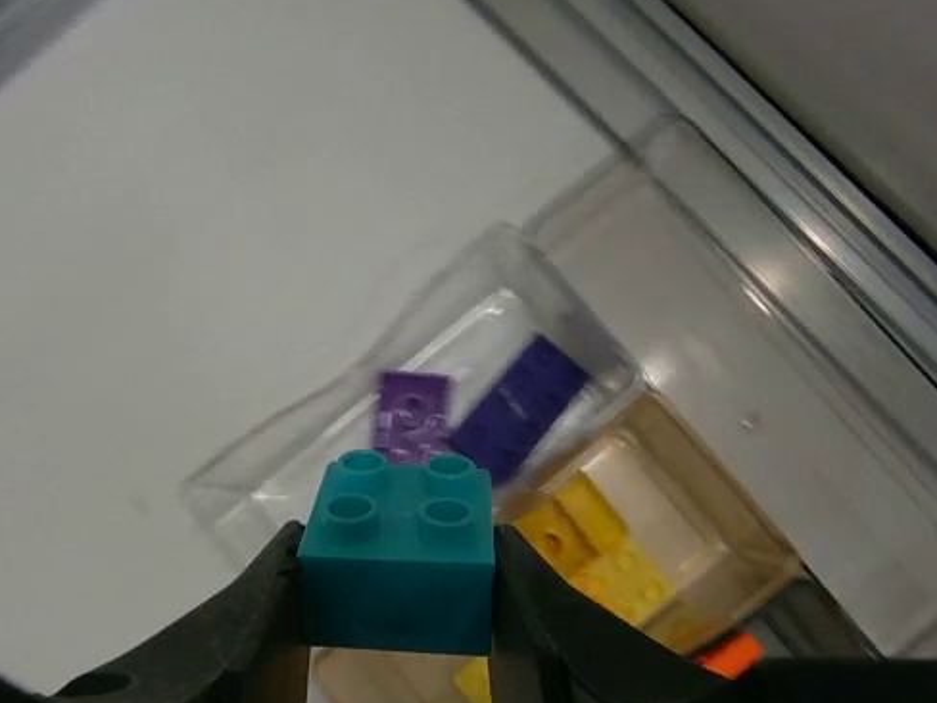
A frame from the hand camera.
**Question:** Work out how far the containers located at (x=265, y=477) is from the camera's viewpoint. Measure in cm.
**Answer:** approx. 34.5 centimeters

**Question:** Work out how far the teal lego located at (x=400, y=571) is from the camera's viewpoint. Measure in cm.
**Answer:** approx. 12.3 centimeters

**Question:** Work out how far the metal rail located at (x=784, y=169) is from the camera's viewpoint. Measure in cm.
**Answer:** approx. 34.7 centimeters

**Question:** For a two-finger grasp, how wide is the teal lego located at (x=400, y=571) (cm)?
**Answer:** approx. 3.2 centimeters

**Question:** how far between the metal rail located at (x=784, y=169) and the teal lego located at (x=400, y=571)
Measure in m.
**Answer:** approx. 0.317 meters

